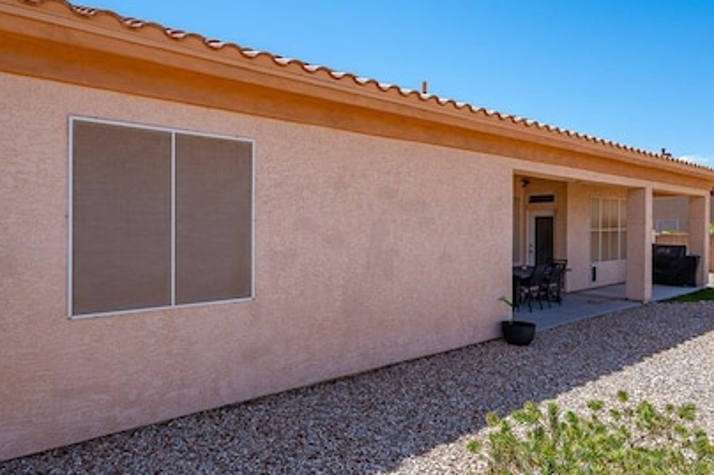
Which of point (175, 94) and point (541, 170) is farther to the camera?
point (541, 170)

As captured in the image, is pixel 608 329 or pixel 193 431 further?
pixel 608 329

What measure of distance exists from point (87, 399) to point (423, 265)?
5019 mm

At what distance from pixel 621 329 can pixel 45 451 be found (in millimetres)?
10353

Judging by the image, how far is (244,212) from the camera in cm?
598

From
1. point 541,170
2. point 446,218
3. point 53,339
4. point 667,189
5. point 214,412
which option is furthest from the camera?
point 667,189

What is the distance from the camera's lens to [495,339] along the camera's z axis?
960cm

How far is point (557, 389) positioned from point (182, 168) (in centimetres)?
539

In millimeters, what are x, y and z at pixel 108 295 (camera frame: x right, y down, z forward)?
(-2398, 563, 4959)

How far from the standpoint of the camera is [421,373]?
7498 mm

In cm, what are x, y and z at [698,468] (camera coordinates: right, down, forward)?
(160, 108, 254)

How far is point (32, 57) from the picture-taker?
14.7 feet

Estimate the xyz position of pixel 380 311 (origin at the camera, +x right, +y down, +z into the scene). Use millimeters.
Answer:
(333, 1074, 7629)

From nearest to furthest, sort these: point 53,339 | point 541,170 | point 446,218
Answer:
point 53,339
point 446,218
point 541,170

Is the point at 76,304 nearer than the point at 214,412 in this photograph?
Yes

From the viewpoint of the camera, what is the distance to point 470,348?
897 cm

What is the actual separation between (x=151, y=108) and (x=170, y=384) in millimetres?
2849

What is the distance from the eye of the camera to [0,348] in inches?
172

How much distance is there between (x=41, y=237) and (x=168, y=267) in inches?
47.9

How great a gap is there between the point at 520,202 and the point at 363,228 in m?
10.3

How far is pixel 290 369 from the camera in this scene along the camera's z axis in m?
6.55

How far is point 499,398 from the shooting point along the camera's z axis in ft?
21.5

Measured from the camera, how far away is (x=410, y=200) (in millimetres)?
7999
